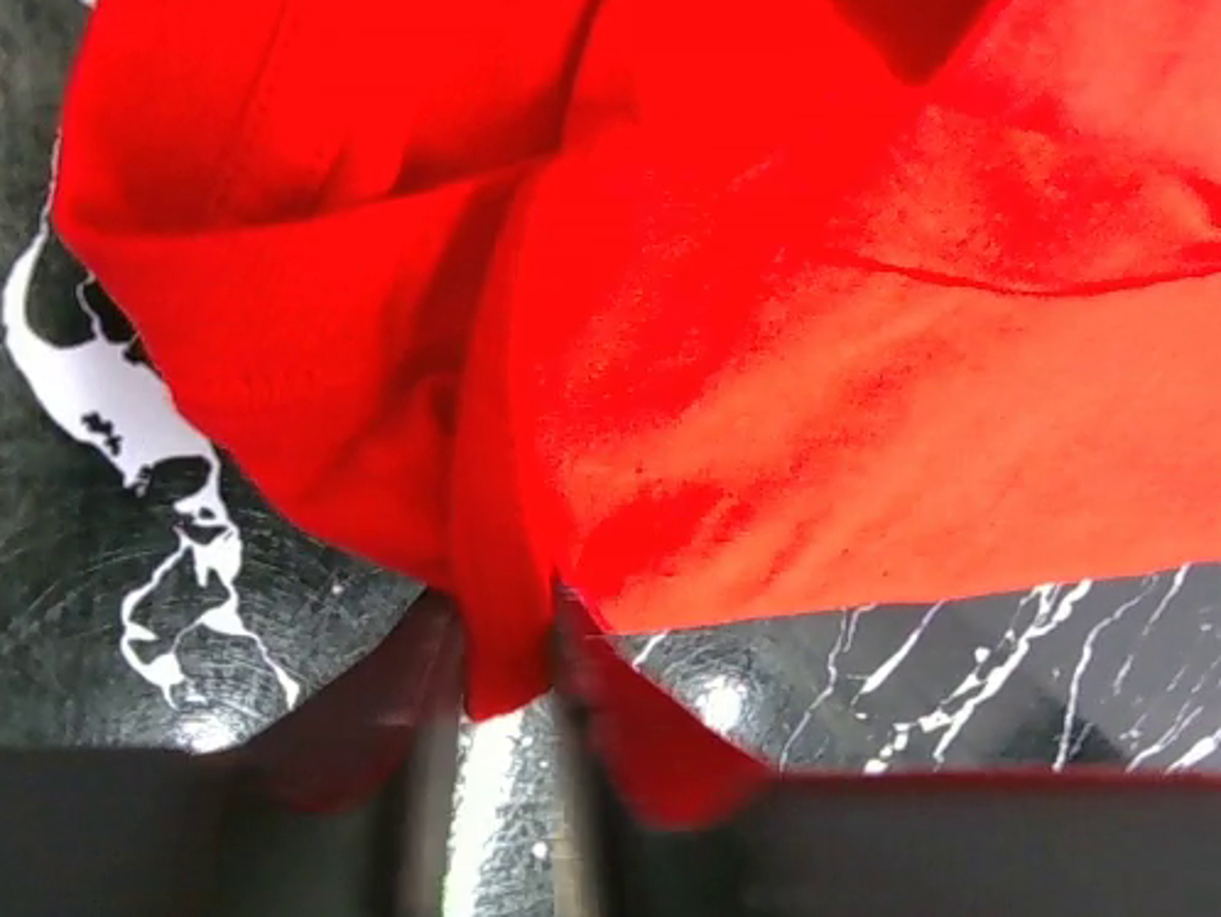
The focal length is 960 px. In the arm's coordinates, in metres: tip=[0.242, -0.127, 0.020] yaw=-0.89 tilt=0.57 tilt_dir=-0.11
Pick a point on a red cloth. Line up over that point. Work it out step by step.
Red cloth: at (697, 256)
Spot straight below the gripper: (506, 611)
Offset right in the picture ≈ 0.035 m
Offset up in the picture ≈ 0.050 m
Picture right, in the arm's axes = (cos(yaw), sin(yaw)) = (cos(-0.89), sin(-0.89)) = (0.629, -0.777)
Picture up, in the arm's axes = (-sin(yaw), cos(yaw)) = (0.777, 0.629)
Move = offset right · picture right + offset up · picture up = 0.035 · (0.629, -0.777) + 0.050 · (0.777, 0.629) = (0.061, 0.004) m
New position = tip + move = (0.242, -0.127) + (0.061, 0.004) = (0.303, -0.123) m
Distance to move = √(0.061² + 0.004²) = 0.061 m
Lined up before the move (within 0.02 m)? 0.061 ≥ 0.02, so no
